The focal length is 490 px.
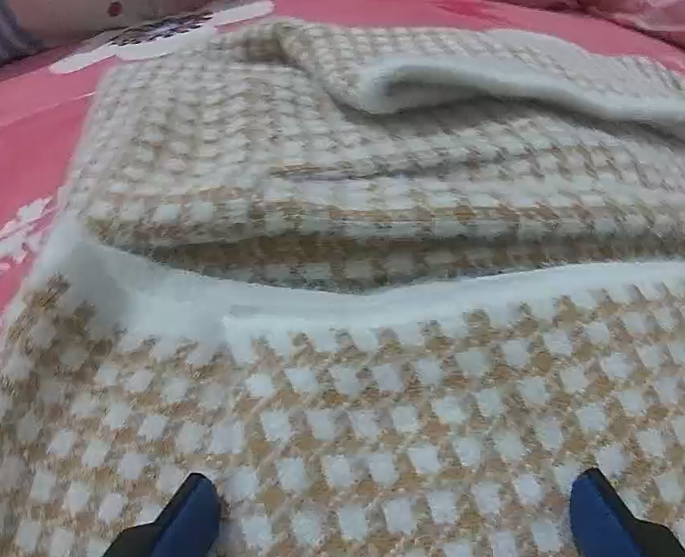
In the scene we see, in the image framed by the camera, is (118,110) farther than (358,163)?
Yes

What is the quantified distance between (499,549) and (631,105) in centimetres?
22.4

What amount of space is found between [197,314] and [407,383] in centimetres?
6.8

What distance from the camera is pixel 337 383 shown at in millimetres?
126

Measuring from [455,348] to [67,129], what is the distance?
11.91 inches

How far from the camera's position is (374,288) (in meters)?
0.15

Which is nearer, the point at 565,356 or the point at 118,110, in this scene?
the point at 565,356

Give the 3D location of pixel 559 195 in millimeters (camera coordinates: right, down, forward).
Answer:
(76, -32, 161)

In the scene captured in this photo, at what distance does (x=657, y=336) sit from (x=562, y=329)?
3.2 cm

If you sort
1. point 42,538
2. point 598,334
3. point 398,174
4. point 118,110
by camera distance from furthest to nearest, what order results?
point 118,110
point 398,174
point 598,334
point 42,538

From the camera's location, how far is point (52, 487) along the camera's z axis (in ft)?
0.36

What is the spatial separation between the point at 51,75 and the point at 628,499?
561 mm

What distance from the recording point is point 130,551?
75mm

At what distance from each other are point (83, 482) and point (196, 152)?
0.13m

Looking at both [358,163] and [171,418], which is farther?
[358,163]

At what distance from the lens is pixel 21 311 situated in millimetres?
126

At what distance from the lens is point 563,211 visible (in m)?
0.15

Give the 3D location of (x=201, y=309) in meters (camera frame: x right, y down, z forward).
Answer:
(-0.044, 0.009, 0.150)

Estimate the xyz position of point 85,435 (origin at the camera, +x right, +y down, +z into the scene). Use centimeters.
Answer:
(-7.4, 4.1, 12.1)

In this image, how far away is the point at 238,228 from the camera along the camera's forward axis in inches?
6.13

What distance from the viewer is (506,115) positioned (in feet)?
0.68

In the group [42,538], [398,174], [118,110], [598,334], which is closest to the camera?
[42,538]

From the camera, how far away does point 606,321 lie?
0.424ft
